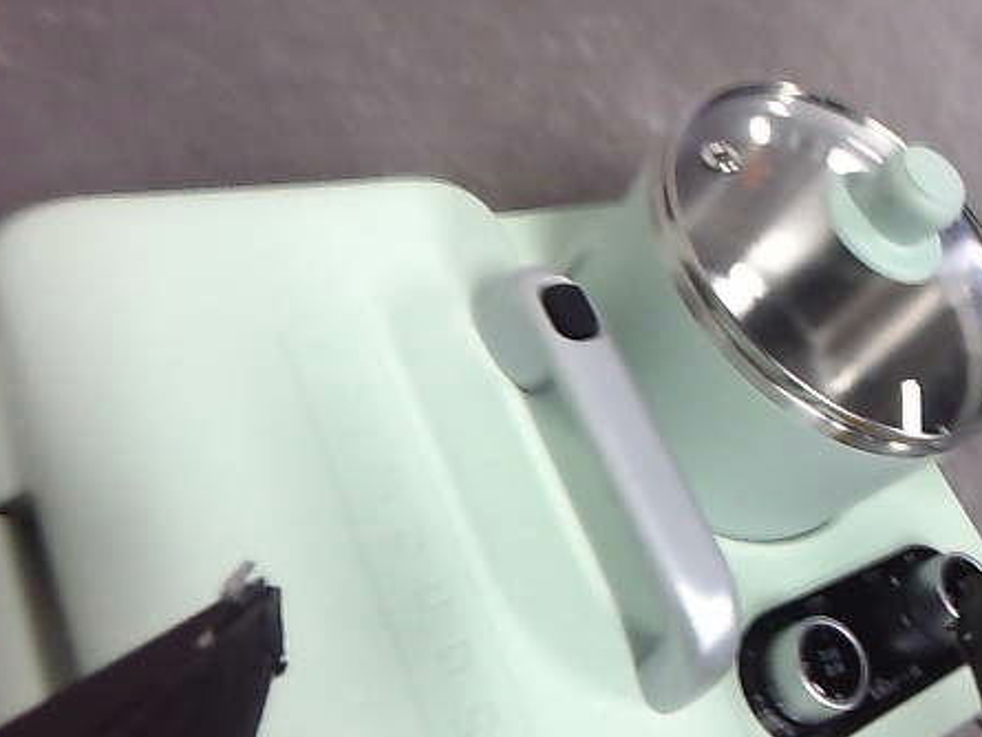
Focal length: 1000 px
Moving left or right — which one takes the gripper away from the lid located at <839, 254>?
left
Locate the flat cover located at <257, 431> first; is the steel handle located at <618, 477> on its left or right side in the image?
right
Looking from the steel handle located at <618, 477> in the image, is the lid located at <839, 254> up or down?
up
